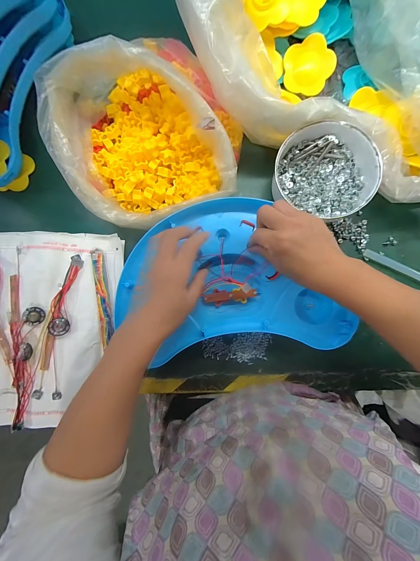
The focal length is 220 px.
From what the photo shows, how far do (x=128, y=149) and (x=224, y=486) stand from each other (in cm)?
41.3

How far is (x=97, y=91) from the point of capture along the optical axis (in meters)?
0.35

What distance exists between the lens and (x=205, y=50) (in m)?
0.27

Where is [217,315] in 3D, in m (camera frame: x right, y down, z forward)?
(0.011, 0.053, 0.331)

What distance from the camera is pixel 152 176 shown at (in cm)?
34.3

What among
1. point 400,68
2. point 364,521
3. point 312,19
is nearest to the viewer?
point 364,521

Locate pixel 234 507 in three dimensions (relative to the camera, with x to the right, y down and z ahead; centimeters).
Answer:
(1.8, 17.3, 16.8)

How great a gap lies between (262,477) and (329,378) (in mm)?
215

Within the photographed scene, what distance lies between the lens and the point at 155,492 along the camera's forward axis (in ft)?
0.69

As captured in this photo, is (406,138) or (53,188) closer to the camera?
(406,138)

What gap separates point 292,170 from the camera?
1.147ft

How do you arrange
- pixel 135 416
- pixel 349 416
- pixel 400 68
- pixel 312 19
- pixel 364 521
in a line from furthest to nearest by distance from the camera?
pixel 135 416 > pixel 312 19 > pixel 400 68 > pixel 349 416 > pixel 364 521

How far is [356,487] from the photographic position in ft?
0.53

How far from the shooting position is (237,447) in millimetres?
202

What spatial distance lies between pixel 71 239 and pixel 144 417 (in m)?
0.37

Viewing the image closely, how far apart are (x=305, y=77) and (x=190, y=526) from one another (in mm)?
574

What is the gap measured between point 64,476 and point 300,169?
48.9cm

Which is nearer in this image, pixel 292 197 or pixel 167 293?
pixel 167 293

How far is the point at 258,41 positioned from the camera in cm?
27.2

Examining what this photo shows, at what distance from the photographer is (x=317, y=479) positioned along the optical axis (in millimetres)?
171

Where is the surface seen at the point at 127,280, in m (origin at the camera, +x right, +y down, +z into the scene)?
(-0.121, 0.000, 0.321)

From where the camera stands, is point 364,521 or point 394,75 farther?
point 394,75

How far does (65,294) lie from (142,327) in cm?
19.6
